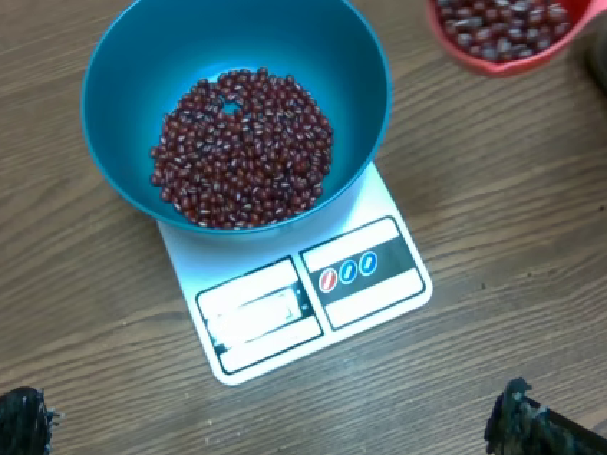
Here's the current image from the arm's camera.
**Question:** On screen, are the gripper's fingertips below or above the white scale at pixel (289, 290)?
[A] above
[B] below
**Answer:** B

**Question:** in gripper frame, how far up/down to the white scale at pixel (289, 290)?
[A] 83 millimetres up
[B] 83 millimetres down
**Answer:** B

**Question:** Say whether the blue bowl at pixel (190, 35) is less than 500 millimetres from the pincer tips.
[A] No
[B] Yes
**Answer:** B

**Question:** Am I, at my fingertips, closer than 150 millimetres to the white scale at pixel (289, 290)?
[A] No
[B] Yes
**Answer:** A

